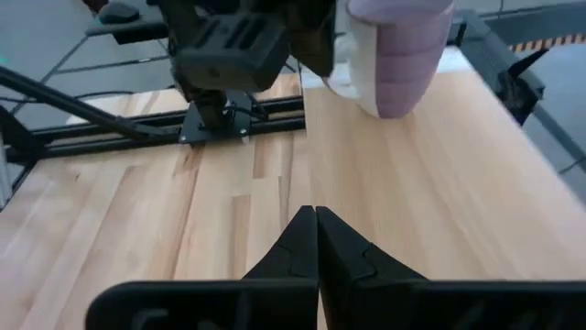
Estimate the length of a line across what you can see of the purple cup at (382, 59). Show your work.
True size: about 7.4 cm
Edges: (351, 59), (439, 59)
Apparent size = 439 - 351 = 88 px
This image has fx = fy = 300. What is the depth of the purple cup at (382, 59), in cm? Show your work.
Distance from the camera = focal length * true size / apparent size = 300 * 7.4 / 88 = 25.2 cm
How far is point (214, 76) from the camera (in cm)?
14.9
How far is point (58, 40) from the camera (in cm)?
303.8
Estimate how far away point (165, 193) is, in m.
0.474
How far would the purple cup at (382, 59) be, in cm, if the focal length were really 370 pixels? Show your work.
Distance from the camera = focal length * true size / apparent size = 370 * 7.4 / 88 = 31.1 cm
